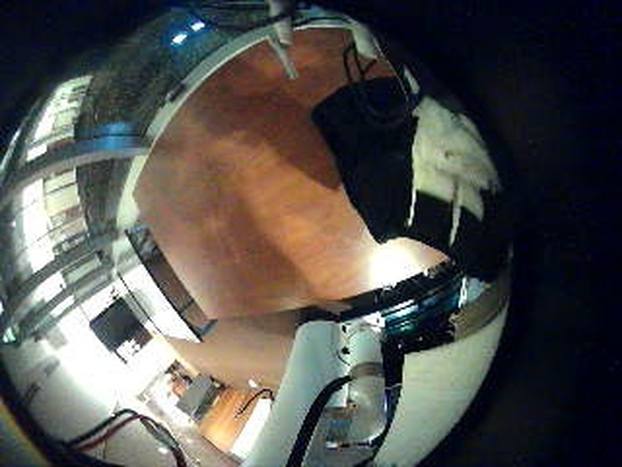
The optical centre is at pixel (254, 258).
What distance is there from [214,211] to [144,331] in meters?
6.977

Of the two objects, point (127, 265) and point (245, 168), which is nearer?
point (245, 168)

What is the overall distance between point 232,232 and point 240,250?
46mm

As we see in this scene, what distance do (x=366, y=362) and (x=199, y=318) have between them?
2.502 metres

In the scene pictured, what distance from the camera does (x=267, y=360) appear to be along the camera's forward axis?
209.3 centimetres

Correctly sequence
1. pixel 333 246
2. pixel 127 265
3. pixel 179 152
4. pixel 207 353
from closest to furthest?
pixel 333 246 → pixel 179 152 → pixel 127 265 → pixel 207 353

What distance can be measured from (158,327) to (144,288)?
2.042ft

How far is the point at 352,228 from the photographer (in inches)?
8.90

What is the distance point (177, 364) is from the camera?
5.949 meters

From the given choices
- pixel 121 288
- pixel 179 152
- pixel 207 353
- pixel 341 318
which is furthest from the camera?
pixel 207 353

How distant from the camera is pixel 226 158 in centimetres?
26.0

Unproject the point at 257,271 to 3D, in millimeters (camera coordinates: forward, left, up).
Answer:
(355, -11, -31)

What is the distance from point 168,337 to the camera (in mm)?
4252

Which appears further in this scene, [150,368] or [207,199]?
[150,368]

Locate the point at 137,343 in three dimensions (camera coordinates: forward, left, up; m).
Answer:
(4.321, 4.688, -3.420)

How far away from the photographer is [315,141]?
0.612 feet

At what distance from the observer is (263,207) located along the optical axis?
27.8 centimetres

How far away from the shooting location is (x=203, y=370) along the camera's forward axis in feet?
14.622

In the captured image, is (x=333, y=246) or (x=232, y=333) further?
(x=232, y=333)

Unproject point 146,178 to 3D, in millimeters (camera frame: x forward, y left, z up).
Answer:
(374, 353, 269)

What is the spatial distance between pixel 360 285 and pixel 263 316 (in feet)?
4.811

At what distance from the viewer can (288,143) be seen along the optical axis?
0.205 meters

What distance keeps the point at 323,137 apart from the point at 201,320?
8.728ft
